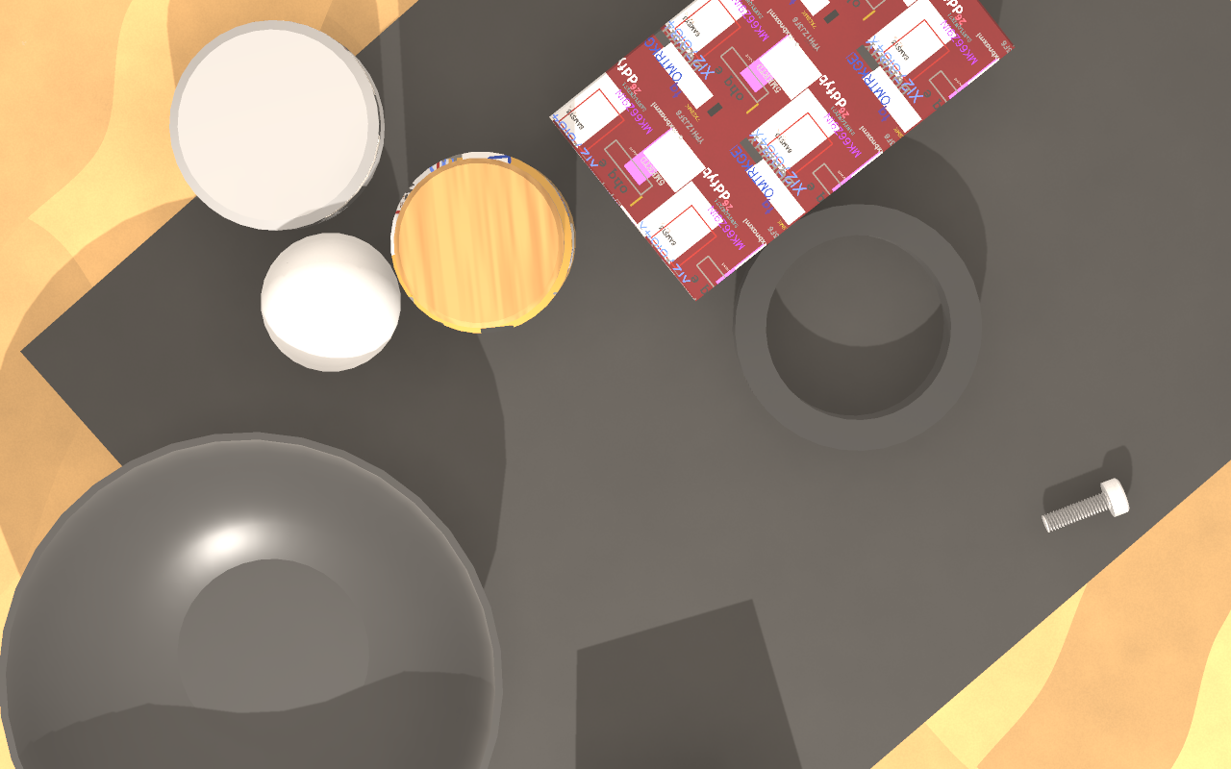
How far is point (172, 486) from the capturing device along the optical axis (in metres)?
1.073

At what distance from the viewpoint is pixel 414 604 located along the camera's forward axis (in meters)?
1.095

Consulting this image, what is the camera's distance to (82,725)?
42.63 inches

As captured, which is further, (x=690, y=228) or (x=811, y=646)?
(x=811, y=646)

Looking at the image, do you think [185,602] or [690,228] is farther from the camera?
[185,602]

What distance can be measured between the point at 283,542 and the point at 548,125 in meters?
0.207

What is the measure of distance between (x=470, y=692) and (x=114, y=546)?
0.158 m

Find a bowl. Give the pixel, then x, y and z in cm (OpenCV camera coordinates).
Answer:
[250,621], at (-15.4, 10.0, 110.6)

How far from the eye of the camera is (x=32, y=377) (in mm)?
1104

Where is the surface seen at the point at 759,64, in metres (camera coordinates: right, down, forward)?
(0.057, -0.126, 1.034)

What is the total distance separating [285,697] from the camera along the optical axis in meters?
1.108

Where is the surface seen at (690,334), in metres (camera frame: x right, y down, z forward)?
(0.031, -0.021, 1.102)

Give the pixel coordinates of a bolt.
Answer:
(1090,507)

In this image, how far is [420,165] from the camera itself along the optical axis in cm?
109.8

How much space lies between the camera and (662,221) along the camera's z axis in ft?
3.405

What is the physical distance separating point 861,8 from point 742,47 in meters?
0.049

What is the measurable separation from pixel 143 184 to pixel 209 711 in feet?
0.734

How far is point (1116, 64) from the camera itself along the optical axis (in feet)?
3.593
